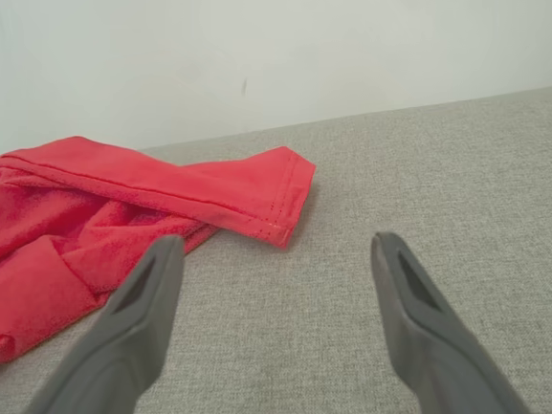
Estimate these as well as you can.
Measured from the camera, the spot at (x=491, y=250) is 22.8cm away.
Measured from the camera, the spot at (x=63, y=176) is 29.5cm away.
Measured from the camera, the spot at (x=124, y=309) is 9.0cm away.
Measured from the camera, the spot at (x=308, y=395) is 18.2cm away.
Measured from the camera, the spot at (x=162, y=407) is 19.1cm away.
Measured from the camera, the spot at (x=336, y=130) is 40.9cm away.
